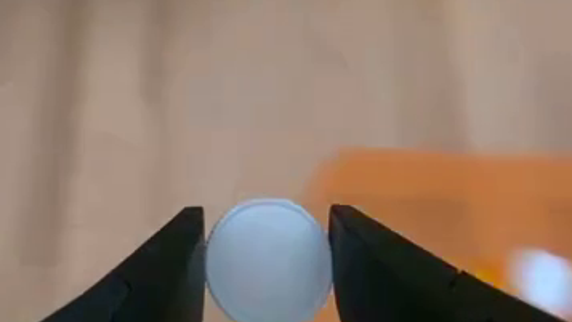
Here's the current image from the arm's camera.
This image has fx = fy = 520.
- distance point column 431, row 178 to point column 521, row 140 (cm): 6.7
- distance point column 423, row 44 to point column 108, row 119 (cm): 20.6
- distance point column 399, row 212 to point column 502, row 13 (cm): 16.1
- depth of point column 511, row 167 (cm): 33.8
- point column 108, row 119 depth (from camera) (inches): 11.3
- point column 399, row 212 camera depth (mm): 313
